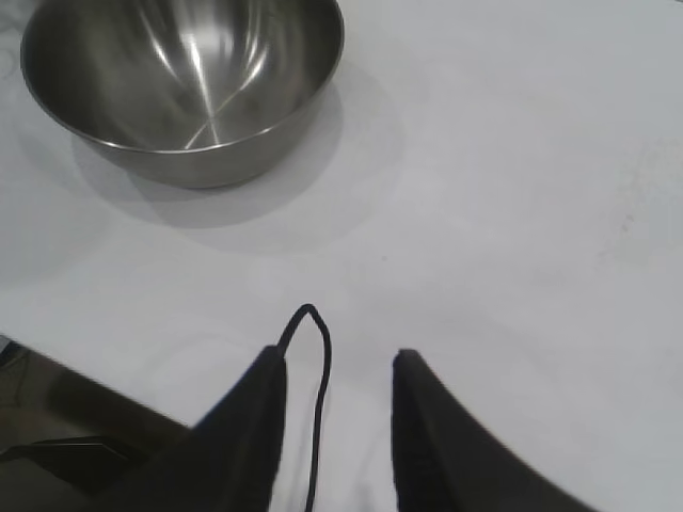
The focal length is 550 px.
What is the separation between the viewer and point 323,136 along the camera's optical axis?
35.5 cm

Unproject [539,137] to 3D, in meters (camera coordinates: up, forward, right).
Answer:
(0.071, 0.362, 0.127)

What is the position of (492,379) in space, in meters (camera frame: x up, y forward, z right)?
(-0.068, 0.278, 0.074)

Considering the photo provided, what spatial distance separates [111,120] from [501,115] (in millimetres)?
249

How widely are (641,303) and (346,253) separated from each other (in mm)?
165

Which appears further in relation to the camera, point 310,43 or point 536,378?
point 310,43

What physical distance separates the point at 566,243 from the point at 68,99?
0.962ft

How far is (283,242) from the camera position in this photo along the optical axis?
313 mm

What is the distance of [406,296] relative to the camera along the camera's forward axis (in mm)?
299

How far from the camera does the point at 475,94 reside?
1.245 ft

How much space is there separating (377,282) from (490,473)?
0.228 metres

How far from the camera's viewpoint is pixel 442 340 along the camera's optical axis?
11.30 inches

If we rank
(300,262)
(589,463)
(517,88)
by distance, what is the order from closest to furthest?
(589,463) < (300,262) < (517,88)

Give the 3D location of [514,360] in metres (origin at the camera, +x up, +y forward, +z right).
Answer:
(-0.060, 0.284, 0.087)

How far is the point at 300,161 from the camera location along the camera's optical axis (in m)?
0.343

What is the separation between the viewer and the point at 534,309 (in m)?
0.299

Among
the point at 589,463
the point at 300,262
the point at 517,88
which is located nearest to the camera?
the point at 589,463

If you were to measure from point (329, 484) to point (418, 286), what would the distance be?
112 millimetres

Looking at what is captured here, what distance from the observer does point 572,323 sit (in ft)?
0.971

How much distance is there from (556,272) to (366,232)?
11.0cm

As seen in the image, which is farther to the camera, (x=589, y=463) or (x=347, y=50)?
(x=347, y=50)

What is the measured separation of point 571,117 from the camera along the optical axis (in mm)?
373
